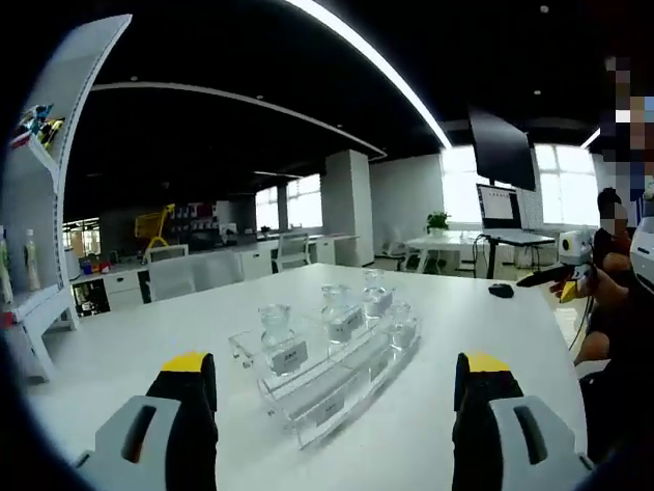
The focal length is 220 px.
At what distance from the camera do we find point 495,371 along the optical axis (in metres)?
0.065

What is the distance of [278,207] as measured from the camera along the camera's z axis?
19.111 ft

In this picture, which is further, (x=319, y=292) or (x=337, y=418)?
(x=319, y=292)

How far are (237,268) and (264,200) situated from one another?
521.3cm

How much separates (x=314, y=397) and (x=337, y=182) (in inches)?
184.70

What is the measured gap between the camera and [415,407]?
0.223m

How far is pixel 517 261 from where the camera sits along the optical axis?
128.90 inches

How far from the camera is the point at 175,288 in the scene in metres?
0.811

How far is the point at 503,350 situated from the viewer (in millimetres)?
287

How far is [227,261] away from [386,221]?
4.949 m

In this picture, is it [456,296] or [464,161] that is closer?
[456,296]

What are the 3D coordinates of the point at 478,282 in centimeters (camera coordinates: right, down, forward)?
(59.5, 14.5, 70.6)

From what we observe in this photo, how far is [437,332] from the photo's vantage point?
421mm

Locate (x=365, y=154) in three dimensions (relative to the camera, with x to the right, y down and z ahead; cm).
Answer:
(89.8, -217.5, 485.1)

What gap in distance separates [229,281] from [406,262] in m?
2.121

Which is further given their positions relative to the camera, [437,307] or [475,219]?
[475,219]

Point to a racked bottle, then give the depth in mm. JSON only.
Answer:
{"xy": [274, 326], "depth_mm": 241}

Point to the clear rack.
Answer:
[328,376]

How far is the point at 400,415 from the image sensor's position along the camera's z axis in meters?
0.214
